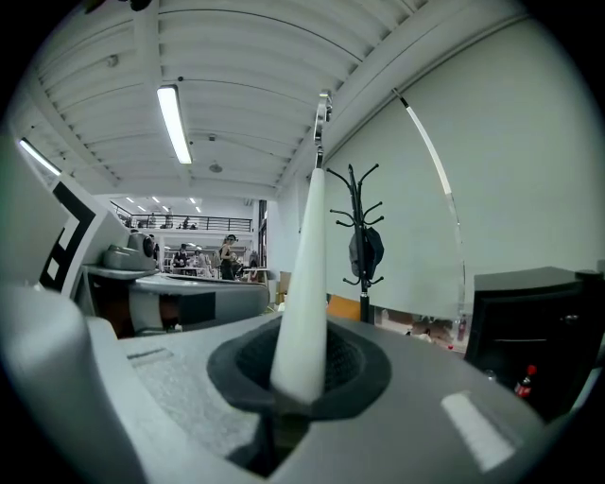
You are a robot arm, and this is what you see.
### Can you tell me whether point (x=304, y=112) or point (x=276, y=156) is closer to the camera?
Looks like point (x=304, y=112).

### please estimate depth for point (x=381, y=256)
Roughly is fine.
Approximately 689 millimetres.

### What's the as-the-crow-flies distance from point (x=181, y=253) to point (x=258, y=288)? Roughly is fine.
Around 4736 millimetres, point to point.

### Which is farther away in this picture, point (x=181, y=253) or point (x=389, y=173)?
Point (x=181, y=253).

